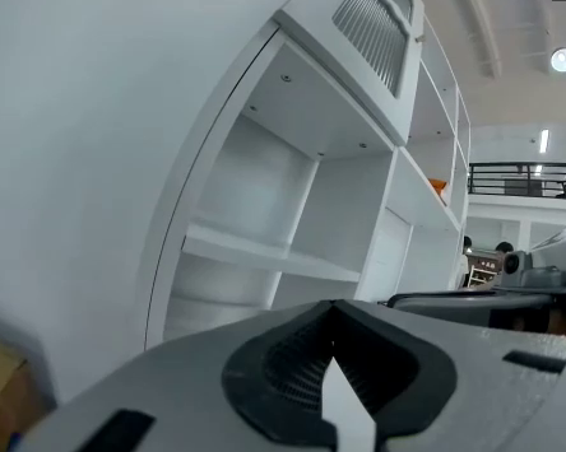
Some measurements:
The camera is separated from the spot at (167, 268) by 16.3 cm.
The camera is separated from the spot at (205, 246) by 17.6 cm.
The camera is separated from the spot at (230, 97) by 16.1 cm.
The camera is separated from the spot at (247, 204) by 44.0 cm.
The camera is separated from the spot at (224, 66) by 15.2 cm.
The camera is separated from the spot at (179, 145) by 15.3 cm.
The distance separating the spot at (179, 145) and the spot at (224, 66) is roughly 8.9 cm.
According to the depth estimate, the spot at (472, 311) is 7.2 cm from the camera.
